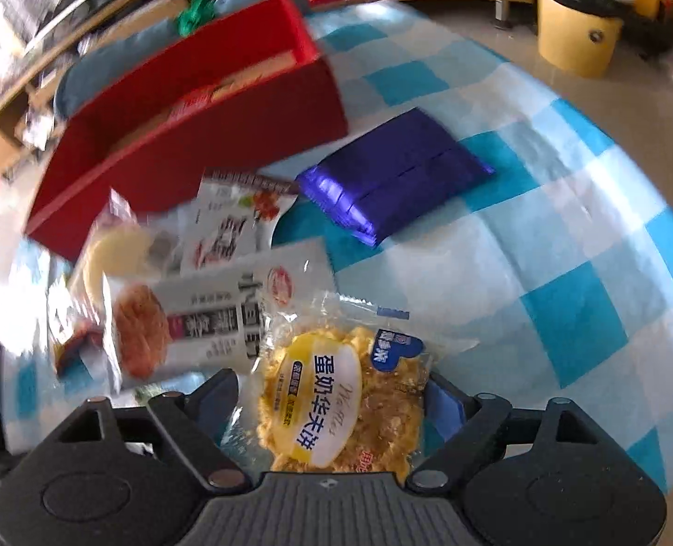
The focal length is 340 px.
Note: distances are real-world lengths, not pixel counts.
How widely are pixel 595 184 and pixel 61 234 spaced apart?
1.343ft

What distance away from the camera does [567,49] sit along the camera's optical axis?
0.556 metres

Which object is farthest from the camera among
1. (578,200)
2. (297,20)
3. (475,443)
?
(297,20)

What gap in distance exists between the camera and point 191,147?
0.206m

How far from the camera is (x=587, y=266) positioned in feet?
0.536

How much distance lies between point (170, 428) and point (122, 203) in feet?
0.626

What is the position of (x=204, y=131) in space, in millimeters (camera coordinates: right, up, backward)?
(-84, 92, -199)

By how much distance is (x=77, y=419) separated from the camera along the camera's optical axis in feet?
0.204

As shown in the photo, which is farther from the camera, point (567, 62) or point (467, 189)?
point (567, 62)

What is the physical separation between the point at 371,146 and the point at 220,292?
13.0 cm

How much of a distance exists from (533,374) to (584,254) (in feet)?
0.262

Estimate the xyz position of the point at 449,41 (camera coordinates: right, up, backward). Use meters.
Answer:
(0.105, 0.218, -0.258)

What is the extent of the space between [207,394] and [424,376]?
7.5cm

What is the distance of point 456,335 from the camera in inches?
6.58

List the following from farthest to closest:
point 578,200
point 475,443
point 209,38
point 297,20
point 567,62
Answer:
point 567,62 > point 209,38 > point 297,20 > point 578,200 > point 475,443

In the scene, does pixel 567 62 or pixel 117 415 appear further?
pixel 567 62

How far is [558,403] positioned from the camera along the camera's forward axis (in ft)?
0.256

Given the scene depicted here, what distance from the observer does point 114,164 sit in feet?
0.634

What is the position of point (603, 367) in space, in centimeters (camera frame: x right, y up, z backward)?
(14.3, -4.7, -14.0)

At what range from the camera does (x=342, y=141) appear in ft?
0.770

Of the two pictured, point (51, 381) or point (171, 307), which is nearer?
point (171, 307)

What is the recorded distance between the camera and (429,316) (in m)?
0.174

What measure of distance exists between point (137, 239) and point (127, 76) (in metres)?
0.240
